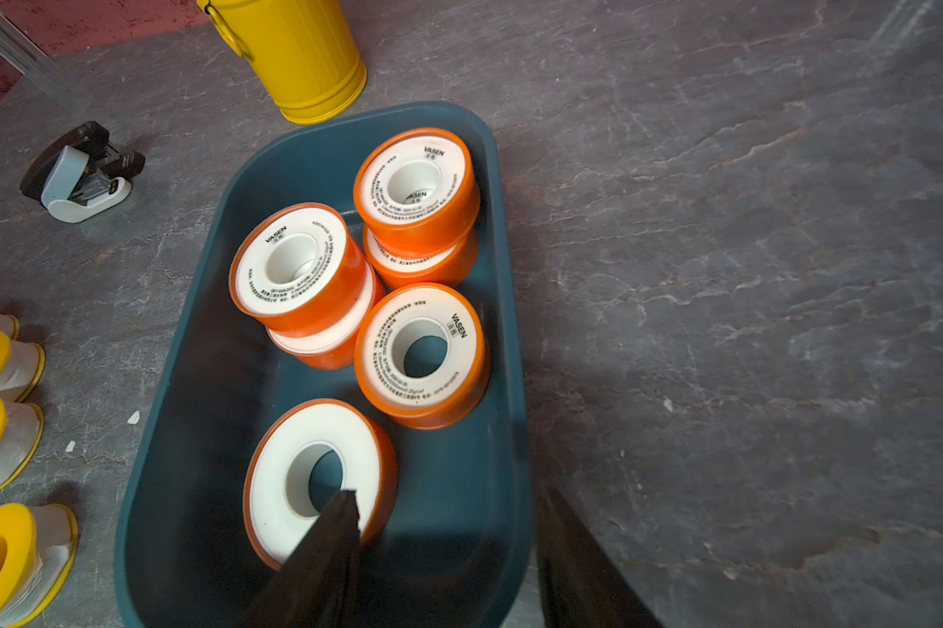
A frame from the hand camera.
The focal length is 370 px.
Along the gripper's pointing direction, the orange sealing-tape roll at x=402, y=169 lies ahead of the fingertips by 16.6 centimetres.
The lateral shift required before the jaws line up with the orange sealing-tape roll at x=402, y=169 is 2.5 centimetres to the left.
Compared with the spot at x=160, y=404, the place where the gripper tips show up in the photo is lower.
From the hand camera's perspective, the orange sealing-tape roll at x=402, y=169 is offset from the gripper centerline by 5.7 centimetres up.
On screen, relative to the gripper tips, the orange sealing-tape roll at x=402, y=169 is higher.
